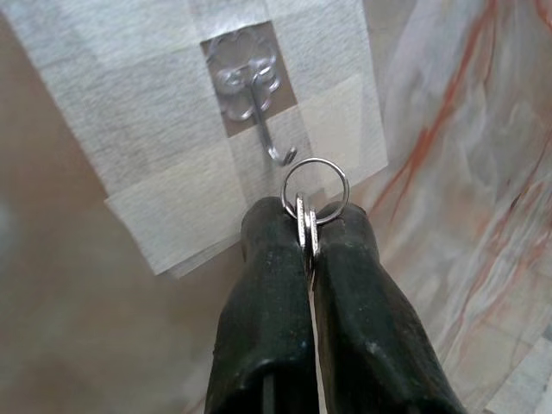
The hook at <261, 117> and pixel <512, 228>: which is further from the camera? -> pixel <512, 228>
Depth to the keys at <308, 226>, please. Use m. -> 0.095
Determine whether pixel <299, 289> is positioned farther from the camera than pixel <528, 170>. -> No.
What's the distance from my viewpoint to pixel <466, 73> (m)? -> 0.157
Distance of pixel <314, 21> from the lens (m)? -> 0.103
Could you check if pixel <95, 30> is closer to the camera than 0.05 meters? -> No.
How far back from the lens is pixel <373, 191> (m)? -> 0.151
